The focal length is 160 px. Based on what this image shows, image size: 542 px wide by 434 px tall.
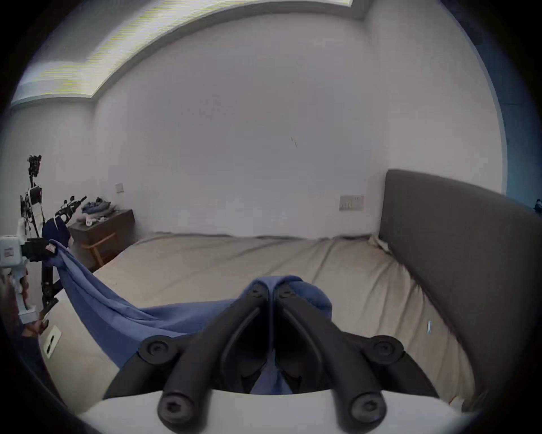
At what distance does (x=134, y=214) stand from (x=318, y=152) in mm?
1814

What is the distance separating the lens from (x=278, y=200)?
1084 millimetres

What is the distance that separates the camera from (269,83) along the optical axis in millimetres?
816

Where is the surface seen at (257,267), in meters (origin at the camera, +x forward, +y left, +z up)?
(0.824, 0.074, -0.264)

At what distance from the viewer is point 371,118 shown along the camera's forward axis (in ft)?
2.629

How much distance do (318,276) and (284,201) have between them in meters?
0.547

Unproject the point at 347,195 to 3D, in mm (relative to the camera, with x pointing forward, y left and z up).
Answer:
(1010, -523, 150)

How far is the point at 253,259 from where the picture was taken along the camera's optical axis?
90.1 centimetres

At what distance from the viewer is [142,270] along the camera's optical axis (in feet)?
2.423

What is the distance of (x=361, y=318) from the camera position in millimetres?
457

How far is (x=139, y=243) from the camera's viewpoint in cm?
106.6

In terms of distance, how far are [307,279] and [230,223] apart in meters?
0.710

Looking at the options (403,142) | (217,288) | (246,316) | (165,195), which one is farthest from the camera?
(165,195)

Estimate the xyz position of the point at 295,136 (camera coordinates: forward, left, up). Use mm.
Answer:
(929, -155, 509)

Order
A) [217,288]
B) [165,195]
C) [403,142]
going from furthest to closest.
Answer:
[165,195], [403,142], [217,288]

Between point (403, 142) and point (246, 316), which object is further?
point (403, 142)

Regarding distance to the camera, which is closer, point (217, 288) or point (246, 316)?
point (246, 316)

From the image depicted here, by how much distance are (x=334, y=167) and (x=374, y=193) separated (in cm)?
35.0

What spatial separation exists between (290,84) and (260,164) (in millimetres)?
588

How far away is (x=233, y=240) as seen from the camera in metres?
1.140

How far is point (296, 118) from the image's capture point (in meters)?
0.886

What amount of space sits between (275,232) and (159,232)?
110.1 centimetres

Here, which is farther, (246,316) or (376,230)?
(376,230)
